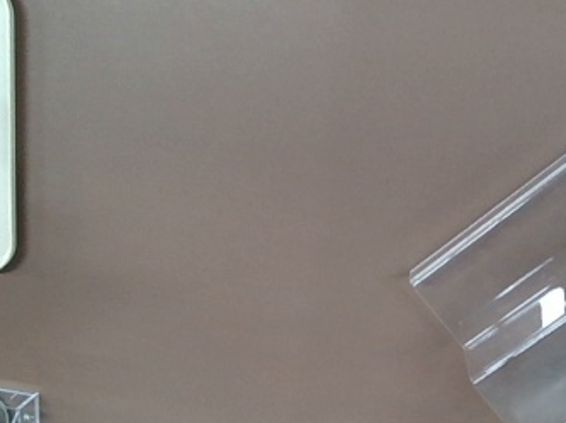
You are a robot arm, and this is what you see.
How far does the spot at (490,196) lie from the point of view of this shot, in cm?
55.9
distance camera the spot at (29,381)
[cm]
69.9
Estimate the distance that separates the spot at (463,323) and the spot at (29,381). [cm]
42.8
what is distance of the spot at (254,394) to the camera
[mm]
650
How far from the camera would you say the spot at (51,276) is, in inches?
26.2
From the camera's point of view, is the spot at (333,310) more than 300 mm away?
yes
